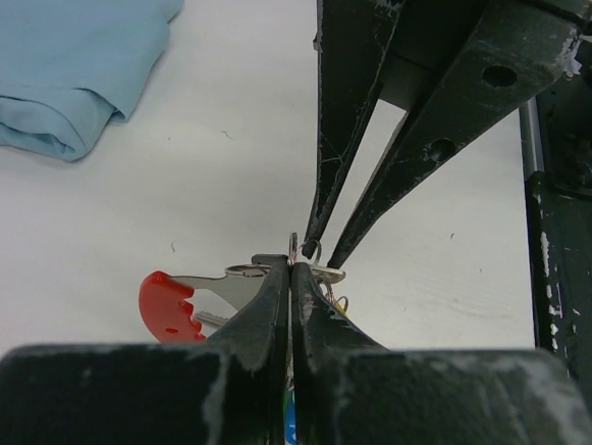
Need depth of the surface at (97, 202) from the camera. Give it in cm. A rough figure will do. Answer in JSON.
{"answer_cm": 35}

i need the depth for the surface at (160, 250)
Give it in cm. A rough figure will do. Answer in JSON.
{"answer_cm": 33}

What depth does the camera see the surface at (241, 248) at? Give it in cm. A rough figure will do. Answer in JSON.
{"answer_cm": 34}

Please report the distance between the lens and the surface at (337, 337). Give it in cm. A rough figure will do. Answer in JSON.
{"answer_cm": 8}

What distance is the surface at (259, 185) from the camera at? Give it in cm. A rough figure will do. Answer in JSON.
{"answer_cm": 38}

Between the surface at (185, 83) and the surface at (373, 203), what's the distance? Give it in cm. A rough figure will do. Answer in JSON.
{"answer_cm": 37}

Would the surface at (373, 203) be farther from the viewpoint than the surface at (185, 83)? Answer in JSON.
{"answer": false}

